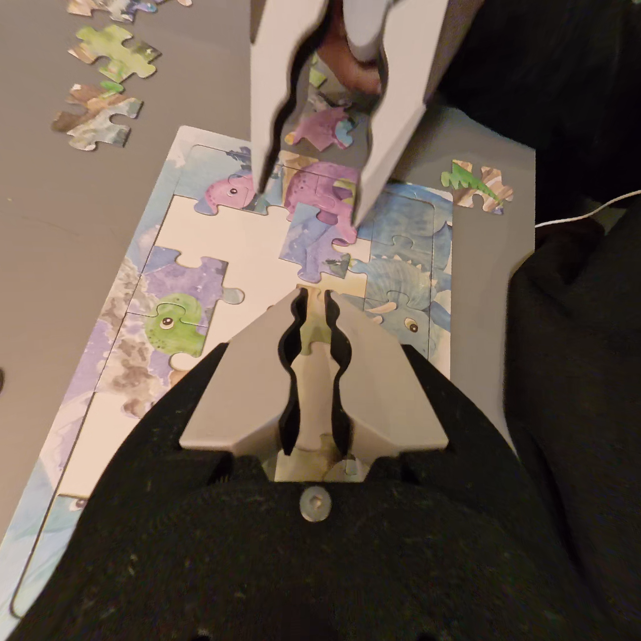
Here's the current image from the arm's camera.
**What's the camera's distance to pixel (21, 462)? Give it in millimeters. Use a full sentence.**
From the viewpoint of this photo, pixel (21, 462) is 131 millimeters away.

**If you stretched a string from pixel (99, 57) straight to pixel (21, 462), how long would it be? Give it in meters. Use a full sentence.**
The real-world distance between pixel (99, 57) and pixel (21, 462) is approximately 0.282 meters.

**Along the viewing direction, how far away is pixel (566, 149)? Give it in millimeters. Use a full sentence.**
Seen from the camera, pixel (566, 149) lies at a depth of 234 millimeters.

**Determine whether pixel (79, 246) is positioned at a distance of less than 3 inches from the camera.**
No.

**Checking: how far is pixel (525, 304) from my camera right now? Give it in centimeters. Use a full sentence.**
In this image, the depth of pixel (525, 304) is roughly 18.6 centimeters.

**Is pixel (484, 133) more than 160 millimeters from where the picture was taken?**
Yes.

